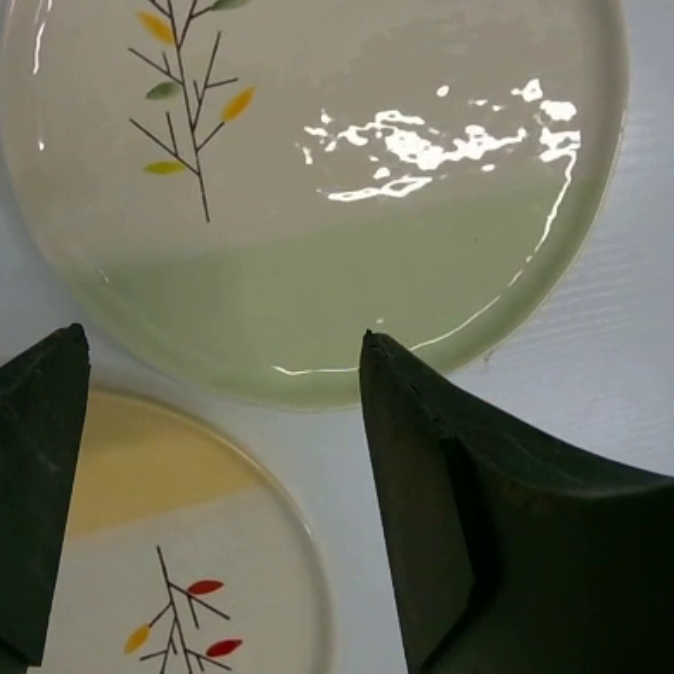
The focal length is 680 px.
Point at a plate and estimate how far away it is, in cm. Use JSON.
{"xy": [311, 83], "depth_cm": 22.8}
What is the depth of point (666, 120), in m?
0.246
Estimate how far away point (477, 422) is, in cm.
9.2
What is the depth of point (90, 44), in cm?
21.8
